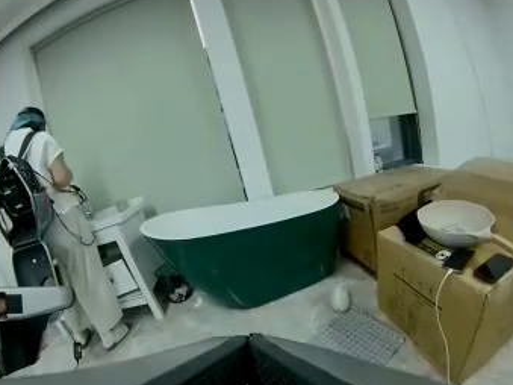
**Width of the dark green tub at (253, 252) please. I need it in feet. A rough figure will do.**
~3 feet

